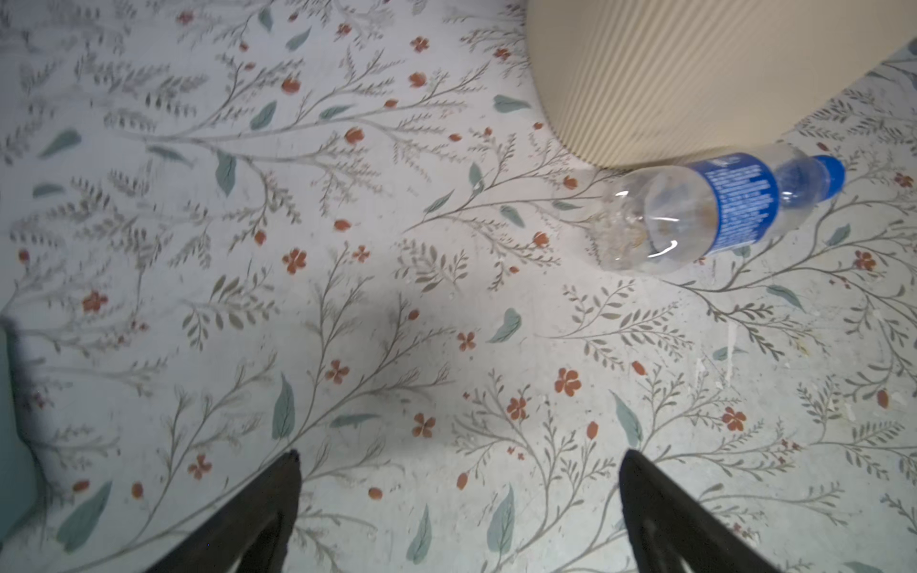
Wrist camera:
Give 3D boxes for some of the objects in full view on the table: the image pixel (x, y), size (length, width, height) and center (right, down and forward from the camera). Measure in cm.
- clear plastic water bottle: [663, 219]; [15.3, 5.4, 6.0]; [17.0, -4.4, 20.9] cm

